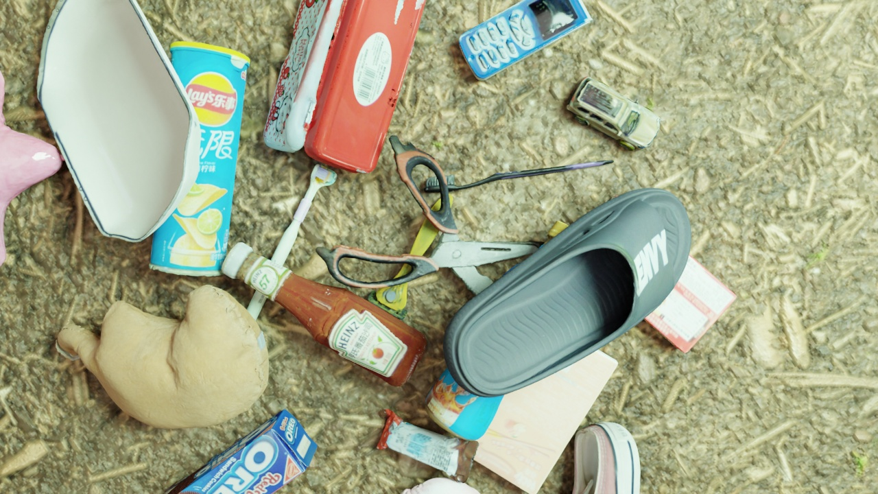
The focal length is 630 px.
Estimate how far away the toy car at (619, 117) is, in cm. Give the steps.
Opposite edges: (574, 91), (654, 138)
Actual size across the view ≈ 8.9 cm
Size in the image = √((654 - 574)² + (138 - 91)²) = 93 px
Depth = focal length × actual size / size in the image = 630 × 8.9 / 93 = 60.3 cm
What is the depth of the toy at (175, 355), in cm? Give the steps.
Opposite edges: (56, 348), (267, 348)
Actual size across the view ≈ 20.4 cm
Size in the image = 267 - 56 = 211 px
Depth = focal length × actual size / size in the image = 630 × 20.4 / 211 = 60.9 cm
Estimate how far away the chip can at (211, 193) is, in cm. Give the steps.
Opposite edges: (211, 45), (189, 276)
Actual size across the view ≈ 22.1 cm
Size in the image = √((211 - 189)² + (276 - 45)²) = 232 px
Depth = focal length × actual size / size in the image = 630 × 22.1 / 232 = 60.0 cm
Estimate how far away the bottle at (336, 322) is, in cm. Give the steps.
Opposite edges: (227, 253), (416, 364)
Actual size across the view ≈ 21.0 cm
Size in the image = √((416 - 227)² + (364 - 253)²) = 219 px
Depth = focal length × actual size / size in the image = 630 × 21.0 / 219 = 60.4 cm
